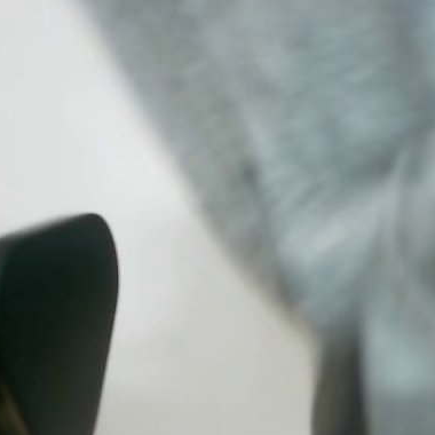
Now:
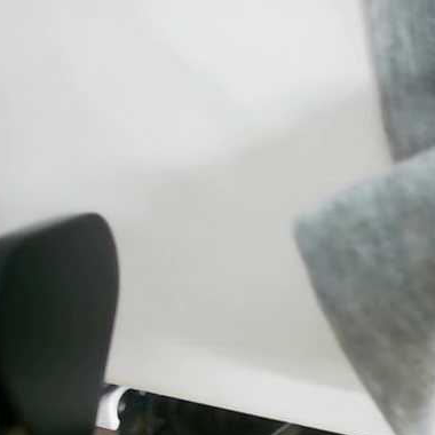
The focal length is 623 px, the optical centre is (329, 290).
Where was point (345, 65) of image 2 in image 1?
[153, 190]
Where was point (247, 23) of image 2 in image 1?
[64, 179]
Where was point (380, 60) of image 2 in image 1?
[178, 175]
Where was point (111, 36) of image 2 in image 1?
out of view
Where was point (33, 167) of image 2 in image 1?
out of view
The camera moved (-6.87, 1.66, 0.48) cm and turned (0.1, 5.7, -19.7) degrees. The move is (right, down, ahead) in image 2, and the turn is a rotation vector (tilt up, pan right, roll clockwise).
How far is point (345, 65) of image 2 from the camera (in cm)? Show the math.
Match in image 1: (153, 190)
Lens distortion: small
With the camera's turn undone = (153, 190) rotated by (-0.1, -5.7, 19.7) degrees = (131, 122)
Disparity in x = 131 − 345 = -214 px
Pixels from centre = 131 − 329 = -198 px
Depth = (focal length × move right − pixels from centre × move ahead) ÷ disparity = (623 × (-6.87) − (-198) × 0.48) ÷ (-214) = (-4280.01 − (-95.04)) ÷ (-214) = -4184.97 ÷ (-214) = 19.6 cm
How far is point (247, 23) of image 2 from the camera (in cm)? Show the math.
Match in image 1: (64, 179)
Lens distortion: small
With the camera's turn undone = (64, 179) rotated by (-0.1, -5.7, 19.7) degrees = (45, 78)
Disparity in x = 45 − 247 = -202 px
Pixels from centre = 45 − 329 = -284 px
Depth = (focal length × move right − pixels from centre × move ahead) ÷ disparity = (623 × (-6.87) − (-284) × 0.48) ÷ (-202) = (-4280.01 − (-136.32)) ÷ (-202) = -4143.69 ÷ (-202) = 20.5 cm
